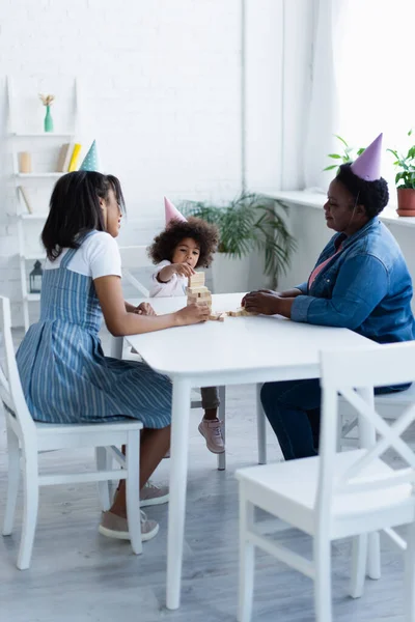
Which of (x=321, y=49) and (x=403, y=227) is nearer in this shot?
(x=403, y=227)

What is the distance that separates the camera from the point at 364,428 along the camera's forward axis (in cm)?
221

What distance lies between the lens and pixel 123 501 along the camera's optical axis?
2.54 m

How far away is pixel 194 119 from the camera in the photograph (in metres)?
5.71

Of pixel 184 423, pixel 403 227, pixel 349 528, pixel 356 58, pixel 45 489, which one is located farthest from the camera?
pixel 356 58

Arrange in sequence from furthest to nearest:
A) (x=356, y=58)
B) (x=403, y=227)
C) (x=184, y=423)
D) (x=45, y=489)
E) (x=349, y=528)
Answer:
(x=356, y=58) > (x=403, y=227) > (x=45, y=489) > (x=184, y=423) > (x=349, y=528)

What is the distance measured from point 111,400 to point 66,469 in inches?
34.3

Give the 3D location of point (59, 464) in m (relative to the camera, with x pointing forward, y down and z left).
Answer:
(3.17, 0.56, 0.53)

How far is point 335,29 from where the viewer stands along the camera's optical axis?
5.19 m

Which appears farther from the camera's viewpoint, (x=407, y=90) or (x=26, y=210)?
(x=26, y=210)

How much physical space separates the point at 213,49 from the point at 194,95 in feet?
1.05

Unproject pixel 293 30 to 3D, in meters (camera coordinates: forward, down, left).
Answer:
(5.68, -1.81, -0.55)

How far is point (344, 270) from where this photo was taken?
2521 mm

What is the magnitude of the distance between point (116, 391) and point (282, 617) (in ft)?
2.40

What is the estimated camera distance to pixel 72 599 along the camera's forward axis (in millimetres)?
2199

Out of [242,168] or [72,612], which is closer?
[72,612]

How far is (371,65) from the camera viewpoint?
495cm

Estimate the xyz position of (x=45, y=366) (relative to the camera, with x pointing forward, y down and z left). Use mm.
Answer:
(2381, 151, 440)

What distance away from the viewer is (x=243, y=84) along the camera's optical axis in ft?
18.9

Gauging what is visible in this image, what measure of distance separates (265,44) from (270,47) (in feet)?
0.13

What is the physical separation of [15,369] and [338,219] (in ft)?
3.53

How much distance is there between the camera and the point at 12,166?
5426 mm

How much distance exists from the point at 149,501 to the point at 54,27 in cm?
354
